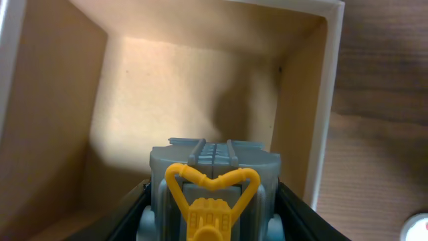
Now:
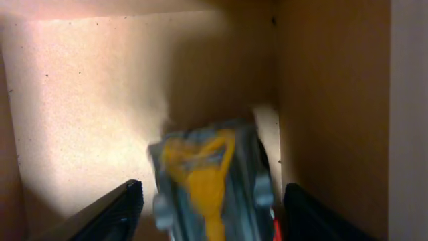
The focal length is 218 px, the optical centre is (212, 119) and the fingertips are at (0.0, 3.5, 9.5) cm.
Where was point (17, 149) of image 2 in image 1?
[93, 114]
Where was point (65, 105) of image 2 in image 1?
[133, 93]
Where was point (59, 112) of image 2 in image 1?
[127, 96]
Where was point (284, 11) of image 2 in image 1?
[289, 65]
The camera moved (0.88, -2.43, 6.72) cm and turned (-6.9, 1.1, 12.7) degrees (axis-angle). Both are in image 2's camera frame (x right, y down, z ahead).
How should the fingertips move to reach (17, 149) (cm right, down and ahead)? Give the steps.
Match in image 1: (93, 114)
Lens distortion: small
With the camera's turn undone = (93, 114) rotated by (6.9, -1.1, -12.7) degrees = (86, 115)
Parallax in x = 86 - 17 = 69 px
Pixels from centre = 86 - 212 = -126 px
Depth = (focal length · move right - pixels from centre · move ahead) / parallax = (218 · 0.88 - (-126) · 6.72) / 69 = (191.84 - (-846.72)) / 69 = 1038.56 / 69 = 15.1 cm
Right of the camera ≈ -13.7 cm
Down from the camera ≈ 2.1 cm
From the fingertips = (right, down, depth) - fingertips = (-13.7, 2.1, 15.1) - (0.0, 3.5, 9.5) = (-13.7, -1.4, 5.6) cm
Between the fingers? no
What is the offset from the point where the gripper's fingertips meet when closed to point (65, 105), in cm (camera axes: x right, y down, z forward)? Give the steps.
Match in image 1: (133, 93)
Lens distortion: small
With the camera's turn undone = (133, 93) rotated by (6.9, -1.1, -12.7) degrees = (120, 85)
Parallax in x = 120 - 65 = 55 px
Pixels from centre = 120 - 212 = -92 px
Depth = (focal length · move right - pixels from centre · move ahead) / parallax = (218 · 0.88 - (-92) · 6.72) / 55 = (191.84 - (-618.24)) / 55 = 810.08 / 55 = 14.7 cm
Right of the camera = (x - centre x) · depth / focal length = (65 - 212) · 14.7 / 218 = -9.9 cm
Down from the camera = (y - centre y) · depth / focal length = (105 - 119) · 14.7 / 218 = -0.9 cm
From the fingertips = (right, down, depth) - fingertips = (-9.9, -0.9, 14.7) - (0.0, 3.5, 9.5) = (-9.9, -4.4, 5.2) cm
Between the fingers? no
